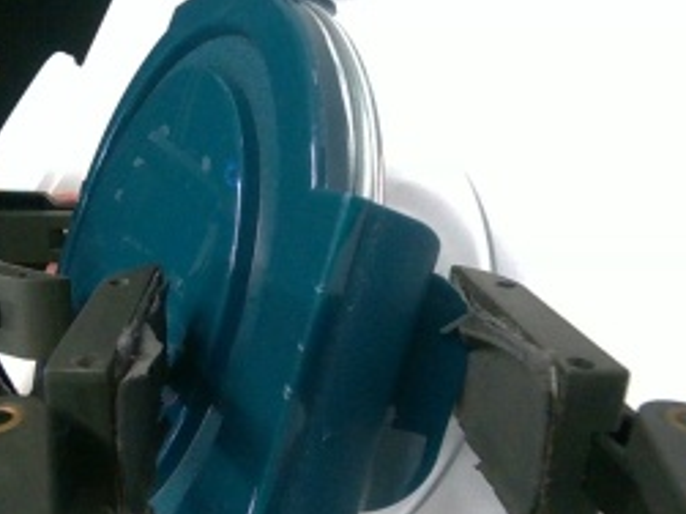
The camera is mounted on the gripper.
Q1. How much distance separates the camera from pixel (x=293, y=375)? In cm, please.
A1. 7.7cm

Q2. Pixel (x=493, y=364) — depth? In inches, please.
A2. 3.3in

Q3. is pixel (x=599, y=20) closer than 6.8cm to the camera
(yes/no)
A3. no

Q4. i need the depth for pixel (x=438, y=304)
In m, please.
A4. 0.095m

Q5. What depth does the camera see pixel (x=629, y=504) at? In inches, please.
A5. 2.6in

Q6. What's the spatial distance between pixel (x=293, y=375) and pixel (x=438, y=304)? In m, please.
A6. 0.029m

